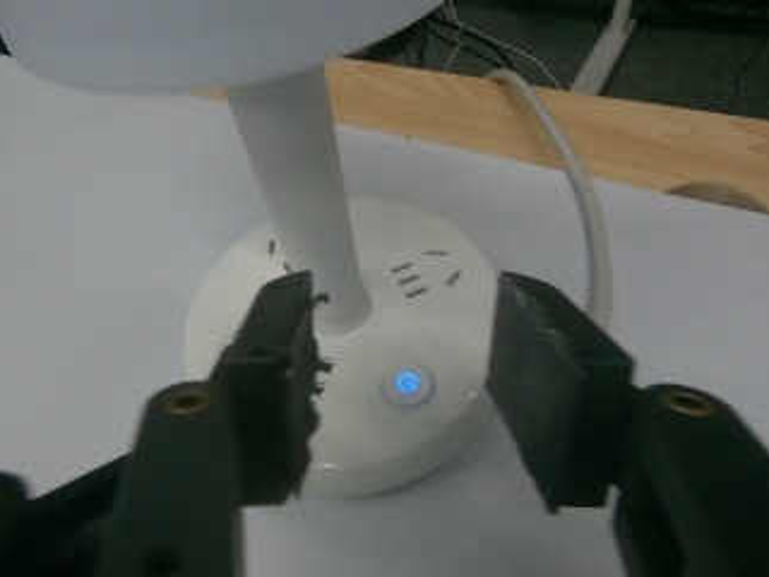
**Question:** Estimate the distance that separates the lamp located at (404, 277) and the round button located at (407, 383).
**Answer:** Around 43 mm

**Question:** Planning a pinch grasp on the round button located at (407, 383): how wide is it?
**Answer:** Around 16 mm

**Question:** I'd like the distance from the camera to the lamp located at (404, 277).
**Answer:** Around 191 mm

